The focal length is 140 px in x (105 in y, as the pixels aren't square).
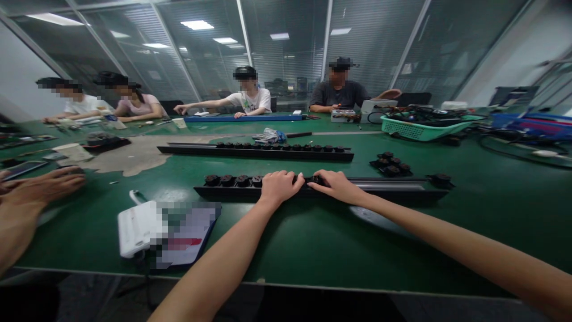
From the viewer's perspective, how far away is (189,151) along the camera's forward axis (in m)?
0.659

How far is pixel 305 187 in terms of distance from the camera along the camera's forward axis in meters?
0.356

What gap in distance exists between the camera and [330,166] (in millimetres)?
526

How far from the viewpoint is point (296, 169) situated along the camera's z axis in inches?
20.25

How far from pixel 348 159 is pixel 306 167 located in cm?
17.0

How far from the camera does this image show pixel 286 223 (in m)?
0.312

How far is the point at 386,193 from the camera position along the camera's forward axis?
369 mm

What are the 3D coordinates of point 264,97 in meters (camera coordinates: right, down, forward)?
(-0.254, -0.970, 1.499)

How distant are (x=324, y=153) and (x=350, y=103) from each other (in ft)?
4.477

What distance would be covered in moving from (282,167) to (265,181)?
0.193m

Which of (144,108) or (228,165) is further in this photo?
(144,108)

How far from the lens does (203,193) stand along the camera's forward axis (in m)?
0.377

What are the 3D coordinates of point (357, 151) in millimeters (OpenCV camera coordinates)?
(311, -87, 622)

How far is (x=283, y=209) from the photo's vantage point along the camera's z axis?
34.2 cm

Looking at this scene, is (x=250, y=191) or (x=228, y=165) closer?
(x=250, y=191)

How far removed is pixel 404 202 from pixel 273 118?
3.667ft

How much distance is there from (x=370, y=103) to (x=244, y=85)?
1.186 meters

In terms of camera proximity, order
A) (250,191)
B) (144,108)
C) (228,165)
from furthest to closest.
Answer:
(144,108), (228,165), (250,191)

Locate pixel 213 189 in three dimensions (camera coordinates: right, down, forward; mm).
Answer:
(-202, 86, 377)

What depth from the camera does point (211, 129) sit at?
134.9cm

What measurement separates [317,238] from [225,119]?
53.30 inches

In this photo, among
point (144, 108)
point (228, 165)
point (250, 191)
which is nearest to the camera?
point (250, 191)
